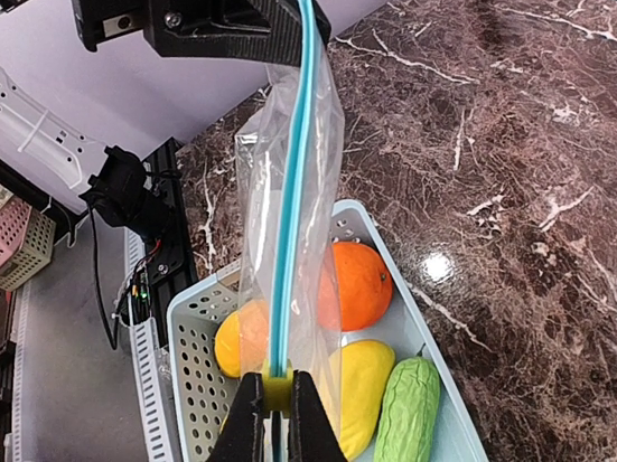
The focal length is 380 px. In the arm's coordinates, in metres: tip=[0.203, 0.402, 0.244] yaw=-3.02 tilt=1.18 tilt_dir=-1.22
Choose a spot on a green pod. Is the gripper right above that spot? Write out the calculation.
Green pod: at (410, 406)
Spot straight below the gripper: (277, 389)
Offset right in the picture ≈ -0.001 m
Offset up in the picture ≈ 0.010 m (measured parallel to the ground, though from here the point appears below the landing spot)
Picture right, in the arm's axes = (cos(yaw), sin(yaw)) = (cos(-3.02), sin(-3.02)) = (-0.993, -0.121)
Picture up, in the arm's axes = (-sin(yaw), cos(yaw)) = (0.121, -0.993)
Move = offset right × picture right + offset up × picture up = -0.001 × (-0.993, -0.121) + 0.010 × (0.121, -0.993) = (0.002, -0.010) m
Target = tip + move = (0.203, 0.402) + (0.002, -0.010) = (0.205, 0.392) m
Distance to move = √(0.002² + (-0.010)²) = 0.010 m
Lined up (within 0.02 m)? 0.010 < 0.02, so yes
